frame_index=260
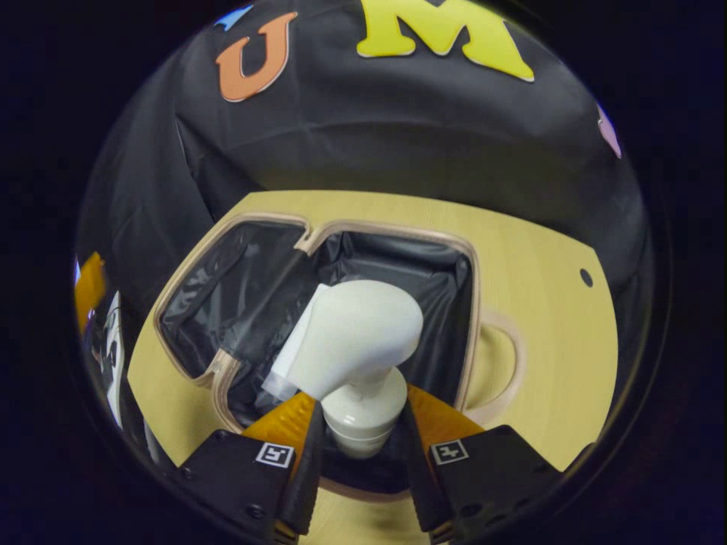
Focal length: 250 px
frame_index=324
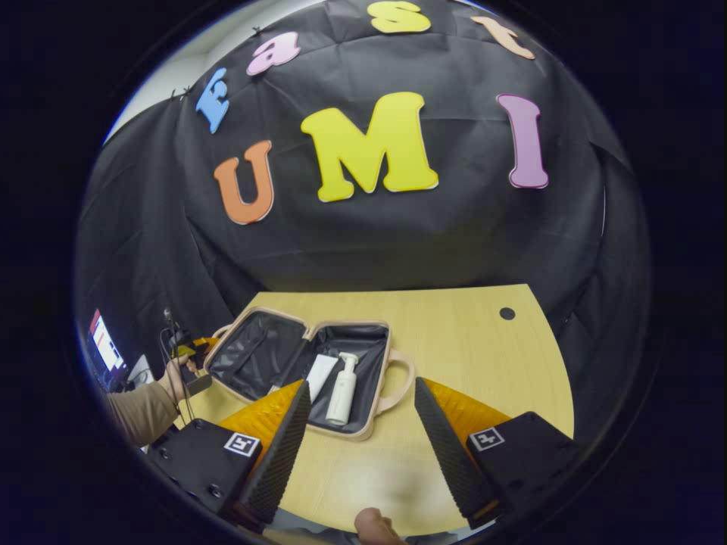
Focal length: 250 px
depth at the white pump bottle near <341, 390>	459 mm
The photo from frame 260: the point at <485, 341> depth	281 mm
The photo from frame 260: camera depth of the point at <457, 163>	490 mm
